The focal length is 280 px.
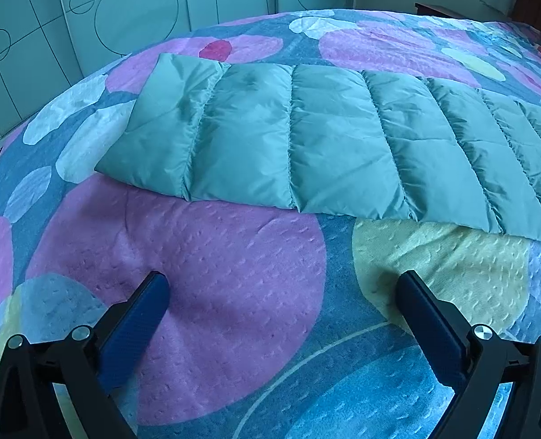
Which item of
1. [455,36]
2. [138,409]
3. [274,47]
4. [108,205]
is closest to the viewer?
[138,409]

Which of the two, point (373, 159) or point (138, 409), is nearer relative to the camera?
point (138, 409)

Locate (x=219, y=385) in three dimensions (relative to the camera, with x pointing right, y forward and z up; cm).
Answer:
(-1.9, 8.4, -5.9)

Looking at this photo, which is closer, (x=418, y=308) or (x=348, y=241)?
(x=418, y=308)

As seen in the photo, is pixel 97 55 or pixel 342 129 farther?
pixel 97 55

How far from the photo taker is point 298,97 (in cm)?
14.9

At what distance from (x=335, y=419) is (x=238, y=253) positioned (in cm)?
7.6

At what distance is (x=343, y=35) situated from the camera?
0.24 m

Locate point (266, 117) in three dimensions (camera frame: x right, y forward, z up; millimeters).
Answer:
(-3, 138, 54)

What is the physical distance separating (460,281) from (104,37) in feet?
5.72

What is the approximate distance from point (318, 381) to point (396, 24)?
46.1cm

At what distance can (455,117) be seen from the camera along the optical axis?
13.8cm

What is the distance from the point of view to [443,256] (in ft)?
0.35

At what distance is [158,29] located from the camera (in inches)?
48.17

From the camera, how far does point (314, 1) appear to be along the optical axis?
1.59m

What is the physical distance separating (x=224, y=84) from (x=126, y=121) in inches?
3.12

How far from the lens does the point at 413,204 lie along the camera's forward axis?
0.11 meters

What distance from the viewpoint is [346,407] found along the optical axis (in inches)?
3.04

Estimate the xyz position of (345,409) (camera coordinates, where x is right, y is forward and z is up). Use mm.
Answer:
(25, 77, -68)

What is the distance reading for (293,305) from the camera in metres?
0.10

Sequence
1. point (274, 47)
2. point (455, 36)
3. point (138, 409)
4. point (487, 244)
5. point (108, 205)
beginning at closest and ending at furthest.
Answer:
point (138, 409) → point (487, 244) → point (108, 205) → point (274, 47) → point (455, 36)

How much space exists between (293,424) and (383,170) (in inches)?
4.44

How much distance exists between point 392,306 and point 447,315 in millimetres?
27
